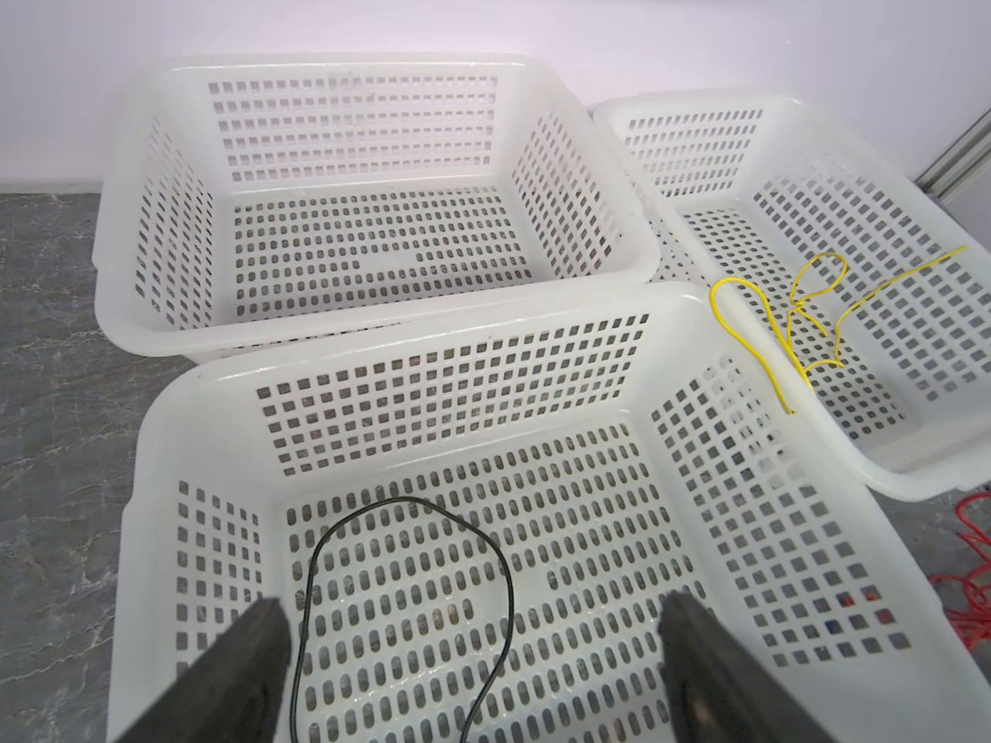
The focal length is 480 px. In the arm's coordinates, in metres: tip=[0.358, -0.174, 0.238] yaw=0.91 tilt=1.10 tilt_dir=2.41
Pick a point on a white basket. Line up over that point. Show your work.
White basket: pixel (591, 427)
Where the gripper would land: (406, 692)
Gap right in the picture: about 0.132 m
Gap up in the picture: about 0.159 m
Picture right, in the arm's axes = (cos(yaw), sin(yaw)) = (cos(0.91), sin(0.91)) = (0.614, 0.790)
Picture up, in the arm's axes = (-sin(yaw), cos(yaw)) = (-0.790, 0.614)
Move = gap right * picture right + gap up * picture up = 0.132 * (0.614, 0.790) + 0.159 * (-0.790, 0.614) = (-0.045, 0.202) m
Target = tip + move = (0.358, -0.174) + (-0.045, 0.202) = (0.313, 0.028) m
Length of the move = sqrt((-0.045)^2 + 0.202^2) = 0.207 m
Already lined up (within 0.02 m)? 0.207 >= 0.02, so no
